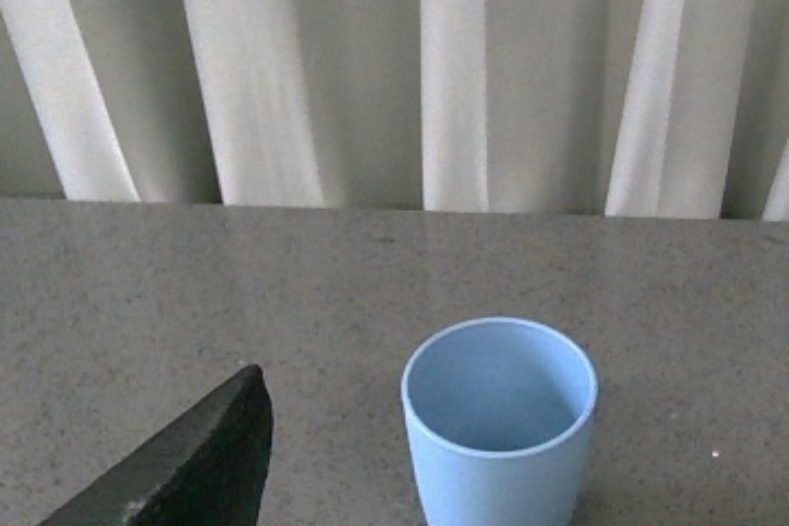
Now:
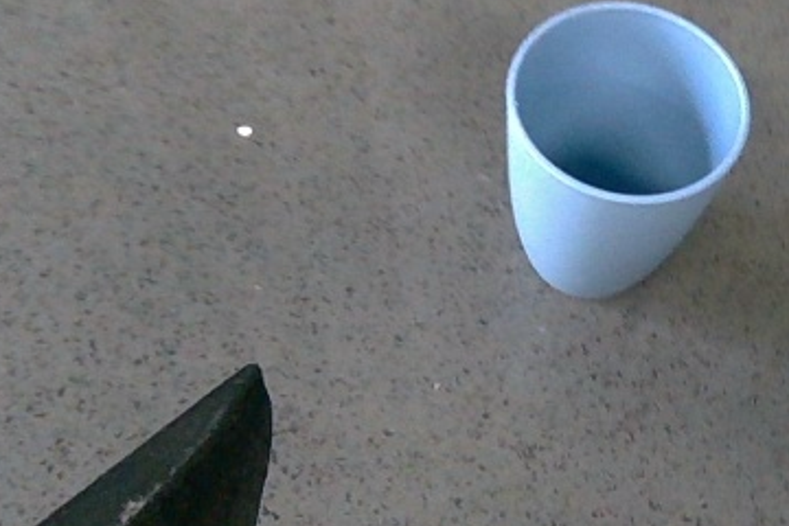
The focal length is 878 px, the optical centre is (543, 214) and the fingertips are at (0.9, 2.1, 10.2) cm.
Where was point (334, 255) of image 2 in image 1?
out of view
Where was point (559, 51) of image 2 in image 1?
[440, 364]
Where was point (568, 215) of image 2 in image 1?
[468, 484]
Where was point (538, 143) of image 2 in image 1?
[432, 429]
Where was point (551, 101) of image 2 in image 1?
[441, 410]
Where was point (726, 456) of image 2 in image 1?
out of view
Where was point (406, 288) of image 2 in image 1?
out of view
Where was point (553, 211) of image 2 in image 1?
[455, 484]
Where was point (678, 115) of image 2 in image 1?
[547, 404]
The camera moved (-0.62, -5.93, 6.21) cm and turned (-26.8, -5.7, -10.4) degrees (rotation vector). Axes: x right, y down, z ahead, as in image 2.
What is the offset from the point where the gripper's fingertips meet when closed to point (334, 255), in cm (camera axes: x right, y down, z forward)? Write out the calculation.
Same point in image 1: out of view, so can't triangulate
Depth ≈ 35.5 cm
Right of the camera = (x - centre x) × depth / focal length = (334 - 543) × 35.5 / 878 = -8.5 cm
Down from the camera = (y - centre y) × depth / focal length = (255 - 214) × 35.5 / 878 = 1.7 cm
From the fingertips = (right, down, depth) - fingertips = (-8.5, 1.7, 35.5) - (0.9, 2.1, 10.2) = (-9.4, -0.4, 25.3) cm
Between the fingers? no
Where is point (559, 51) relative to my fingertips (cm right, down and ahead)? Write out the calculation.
Same point in image 1: (440, 364)
Lens distortion: small
With the camera's turn undone = (440, 364) rotated by (26.8, 5.7, 10.4) degrees = (539, -68)
Shift in y = -68 - 51 = -119 px
Pixels from centre = -68 - 214 = -282 px
Depth = (focal length × move down - pixels from centre × move ahead) / shift = (878 × (-5.93) - (-282) × 6.21) / (-119) = (-5206.54 - (-1751.22)) / (-119) = -3455.32 / (-119) = 29.0 cm
Right of the camera = (x - centre x) × depth / focal length = (559 - 543) × 29.0 / 878 = 0.5 cm
Down from the camera = (y - centre y) × depth / focal length = (51 - 214) × 29.0 / 878 = -5.4 cm
From the fingertips = (right, down, depth) - fingertips = (0.5, -5.4, 29.0) - (0.9, 2.1, 10.2) = (-0.4, -7.5, 18.8) cm
Between the fingers? no
